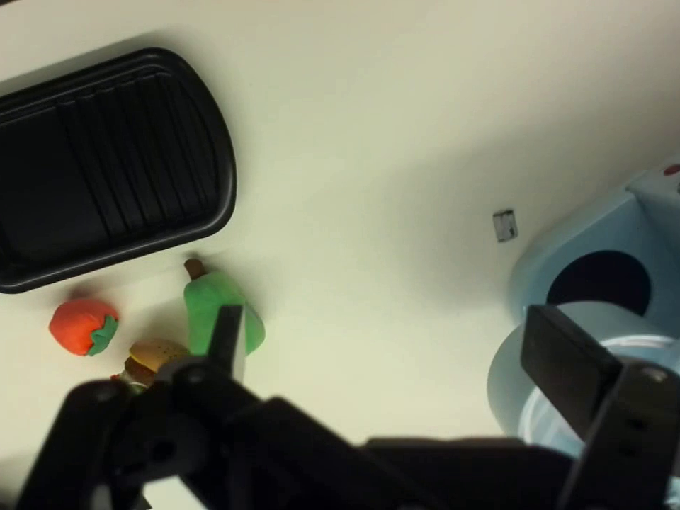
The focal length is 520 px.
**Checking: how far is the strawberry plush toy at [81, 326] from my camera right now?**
43.9 cm.

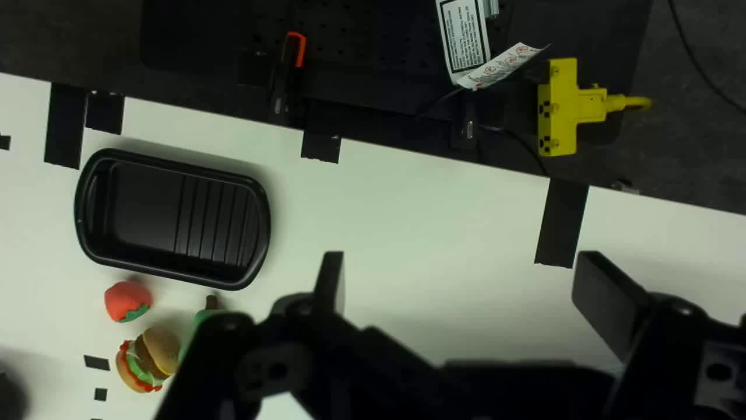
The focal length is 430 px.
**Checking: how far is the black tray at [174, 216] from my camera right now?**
57.7 cm.

